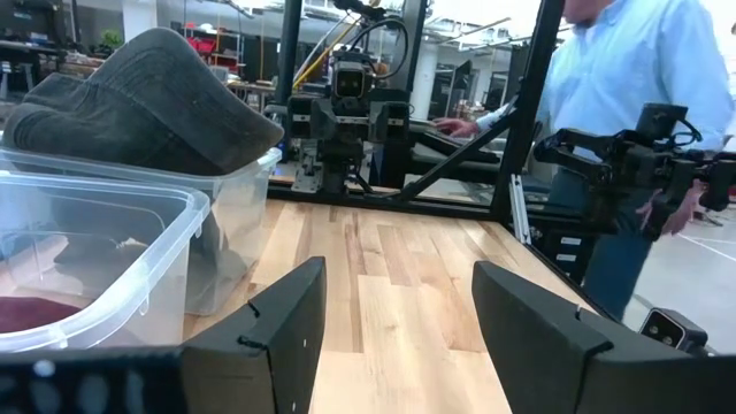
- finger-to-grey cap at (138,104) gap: 0.30 metres
